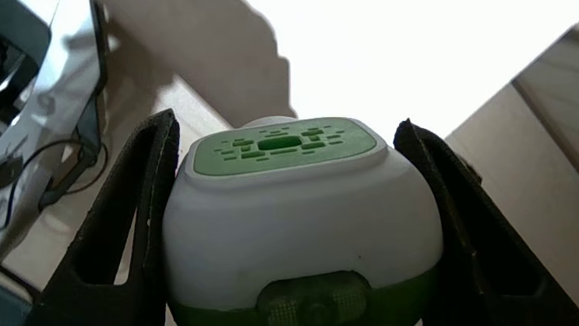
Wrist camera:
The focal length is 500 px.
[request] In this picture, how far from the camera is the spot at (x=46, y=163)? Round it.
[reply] 74 cm.
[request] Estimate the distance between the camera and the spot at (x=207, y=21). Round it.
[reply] 26 cm.
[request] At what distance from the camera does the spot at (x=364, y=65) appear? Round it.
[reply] 29 cm.
